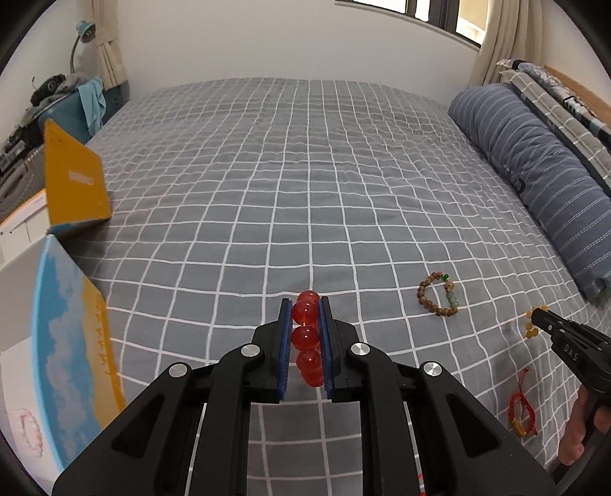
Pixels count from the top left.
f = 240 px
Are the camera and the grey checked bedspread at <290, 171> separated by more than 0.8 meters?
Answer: No
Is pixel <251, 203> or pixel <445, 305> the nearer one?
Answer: Pixel <445, 305>
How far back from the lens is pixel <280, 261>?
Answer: 0.264 meters
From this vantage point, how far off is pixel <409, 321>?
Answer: 0.218 meters
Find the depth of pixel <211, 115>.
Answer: 0.595 meters
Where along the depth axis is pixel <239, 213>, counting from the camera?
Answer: 0.316 meters
